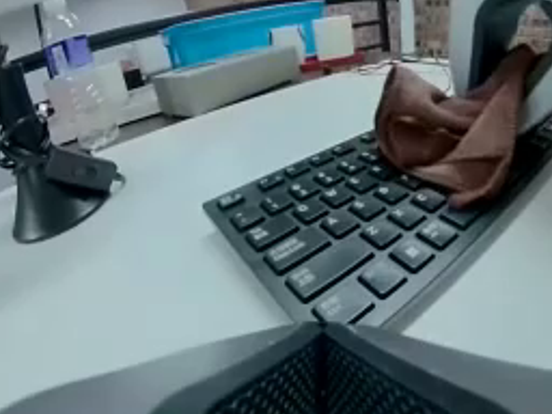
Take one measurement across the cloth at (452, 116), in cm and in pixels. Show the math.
Actual span ≈ 8.0 cm
Endpoints: (382, 98), (517, 133)
Span in the image = √((517 - 382)² + (133 - 98)²) = 139 px
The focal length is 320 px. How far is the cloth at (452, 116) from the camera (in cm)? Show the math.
Depth = focal length × actual span / span in the image = 320 × 8.0 / 139 = 18.4 cm
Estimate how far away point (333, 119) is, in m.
0.36
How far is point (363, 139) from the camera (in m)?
0.24
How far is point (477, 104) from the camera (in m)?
0.18
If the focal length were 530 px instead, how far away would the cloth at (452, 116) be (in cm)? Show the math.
Depth = focal length × actual span / span in the image = 530 × 8.0 / 139 = 30.5 cm
